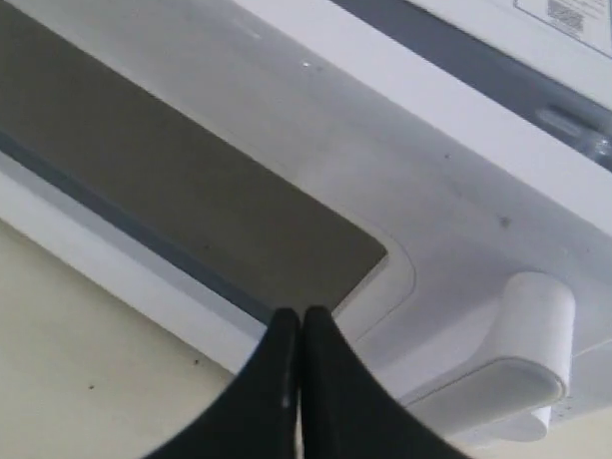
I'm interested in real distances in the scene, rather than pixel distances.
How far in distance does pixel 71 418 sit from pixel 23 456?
1.17 inches

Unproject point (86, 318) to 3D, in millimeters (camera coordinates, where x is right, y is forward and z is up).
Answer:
(-147, 333, -59)

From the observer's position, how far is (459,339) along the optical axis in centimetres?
19.5

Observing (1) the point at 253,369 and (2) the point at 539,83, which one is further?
(2) the point at 539,83

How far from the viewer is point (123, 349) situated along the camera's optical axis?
32.9 centimetres

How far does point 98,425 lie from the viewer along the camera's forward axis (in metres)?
0.301

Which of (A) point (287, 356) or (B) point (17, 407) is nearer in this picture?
(A) point (287, 356)

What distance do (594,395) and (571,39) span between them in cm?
15.6

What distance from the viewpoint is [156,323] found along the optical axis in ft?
1.132

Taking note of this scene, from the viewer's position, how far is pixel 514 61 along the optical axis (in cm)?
16.7

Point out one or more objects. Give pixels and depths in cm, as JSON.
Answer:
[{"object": "handle", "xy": [533, 331], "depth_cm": 14.2}]

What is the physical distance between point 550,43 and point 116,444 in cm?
30.5

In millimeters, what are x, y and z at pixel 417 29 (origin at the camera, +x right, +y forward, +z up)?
(38, 167, 69)

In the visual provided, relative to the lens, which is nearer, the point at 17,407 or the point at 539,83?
the point at 539,83

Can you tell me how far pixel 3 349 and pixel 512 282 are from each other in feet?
0.981

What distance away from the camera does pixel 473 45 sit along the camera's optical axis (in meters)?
0.167

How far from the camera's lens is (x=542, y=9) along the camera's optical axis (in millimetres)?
194

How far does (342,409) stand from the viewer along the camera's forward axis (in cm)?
7.5
